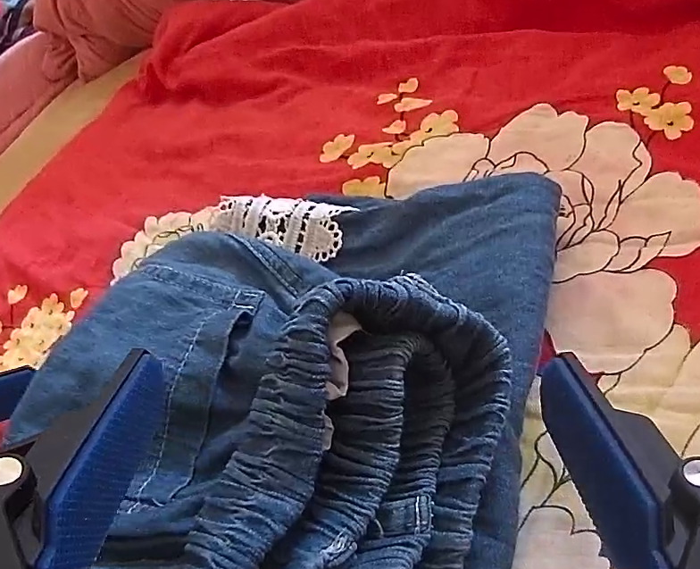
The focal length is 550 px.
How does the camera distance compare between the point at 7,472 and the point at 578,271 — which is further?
the point at 578,271

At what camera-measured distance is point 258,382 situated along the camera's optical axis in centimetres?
16.1

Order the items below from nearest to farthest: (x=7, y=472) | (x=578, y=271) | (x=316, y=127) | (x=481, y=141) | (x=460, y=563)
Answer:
(x=7, y=472)
(x=460, y=563)
(x=578, y=271)
(x=481, y=141)
(x=316, y=127)

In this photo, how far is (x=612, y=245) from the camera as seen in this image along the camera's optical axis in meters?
0.203

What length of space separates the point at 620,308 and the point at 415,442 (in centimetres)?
9.9

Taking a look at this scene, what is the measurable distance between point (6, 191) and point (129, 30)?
0.276 m

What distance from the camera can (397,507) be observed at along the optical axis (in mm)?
130

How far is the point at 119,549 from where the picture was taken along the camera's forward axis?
5.45 inches

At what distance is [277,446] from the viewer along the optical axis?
13.4 centimetres

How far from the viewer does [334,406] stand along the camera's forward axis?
0.141m

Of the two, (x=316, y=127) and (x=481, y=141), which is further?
(x=316, y=127)

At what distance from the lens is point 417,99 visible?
32.9cm

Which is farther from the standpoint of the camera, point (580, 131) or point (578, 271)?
point (580, 131)

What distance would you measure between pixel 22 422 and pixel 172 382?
6.8 centimetres

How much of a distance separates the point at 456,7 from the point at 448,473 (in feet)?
1.088

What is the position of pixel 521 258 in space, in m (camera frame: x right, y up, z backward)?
(0.060, 0.008, -0.187)

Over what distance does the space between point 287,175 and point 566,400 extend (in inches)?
10.06

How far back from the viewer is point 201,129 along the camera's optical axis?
1.366 ft

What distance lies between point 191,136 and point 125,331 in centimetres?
26.4

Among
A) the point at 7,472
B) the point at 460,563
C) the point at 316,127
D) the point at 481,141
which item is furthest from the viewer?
the point at 316,127

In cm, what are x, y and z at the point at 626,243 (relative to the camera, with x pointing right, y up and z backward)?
(11.1, 1.4, -20.1)

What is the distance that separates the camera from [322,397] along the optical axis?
129 mm

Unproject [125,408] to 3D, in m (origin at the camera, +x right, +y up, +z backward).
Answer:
(-0.043, -0.025, -0.099)
